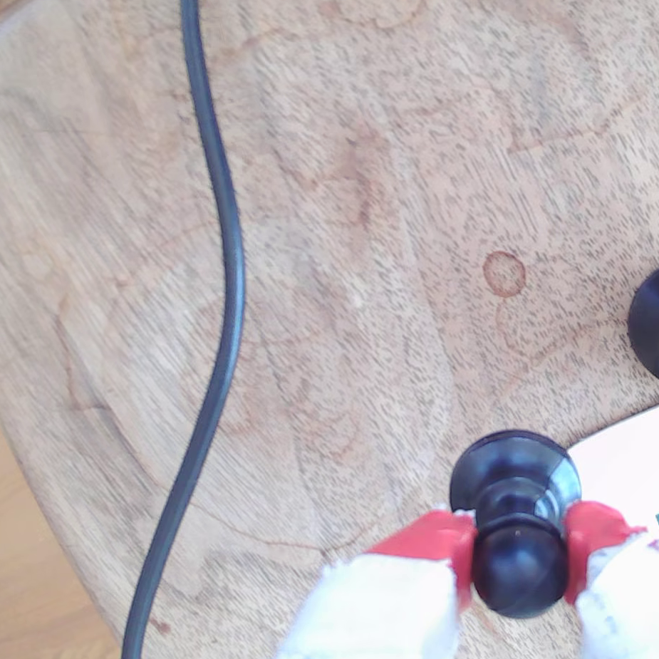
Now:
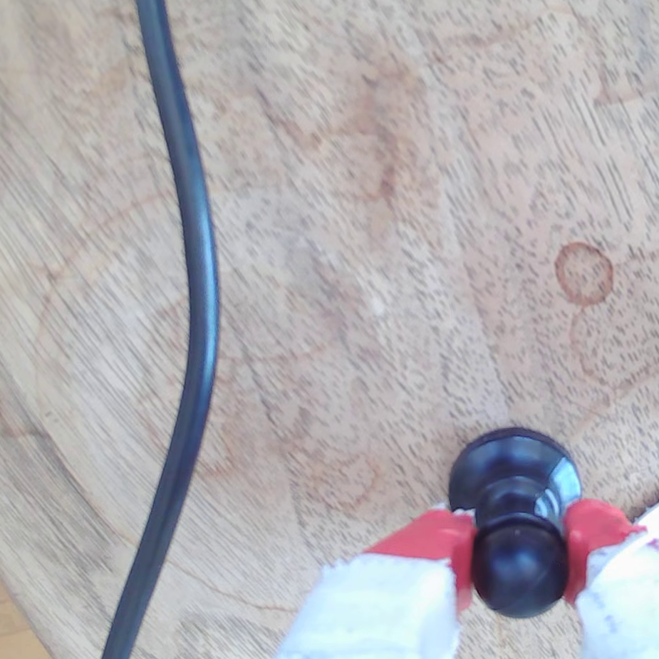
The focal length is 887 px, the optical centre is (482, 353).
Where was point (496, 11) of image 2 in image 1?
[438, 90]
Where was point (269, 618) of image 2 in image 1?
[275, 552]
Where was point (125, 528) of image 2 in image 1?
[165, 481]
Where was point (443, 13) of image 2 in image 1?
[401, 92]
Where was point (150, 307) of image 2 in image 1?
[194, 306]
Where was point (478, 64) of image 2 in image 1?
[426, 127]
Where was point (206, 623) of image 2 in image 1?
[225, 559]
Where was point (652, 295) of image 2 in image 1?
[555, 287]
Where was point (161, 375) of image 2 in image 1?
[200, 356]
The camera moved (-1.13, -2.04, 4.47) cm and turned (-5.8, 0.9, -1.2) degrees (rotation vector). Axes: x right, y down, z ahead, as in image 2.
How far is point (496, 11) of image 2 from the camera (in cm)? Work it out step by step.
Same point in image 1: (438, 90)
Lens distortion: too large to triangulate
Depth by eye: about 10.4 cm
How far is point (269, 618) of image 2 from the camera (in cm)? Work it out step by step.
Same point in image 1: (275, 552)
Lens distortion: too large to triangulate
Depth by eye: about 13.4 cm
